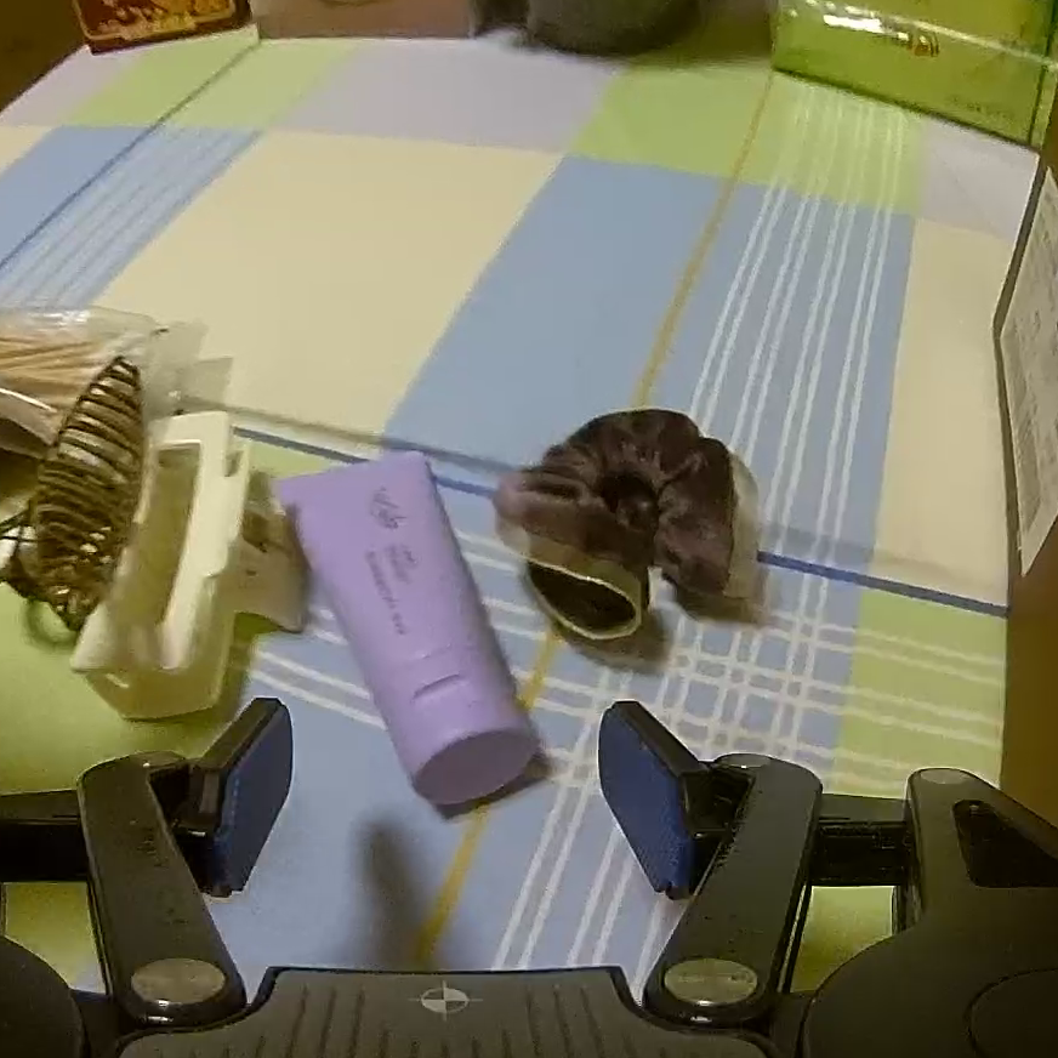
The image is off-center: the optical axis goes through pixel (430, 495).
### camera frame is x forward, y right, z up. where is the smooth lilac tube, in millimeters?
(203, -5, -27)

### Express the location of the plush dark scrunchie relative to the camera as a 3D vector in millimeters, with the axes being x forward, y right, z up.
(208, 44, 0)

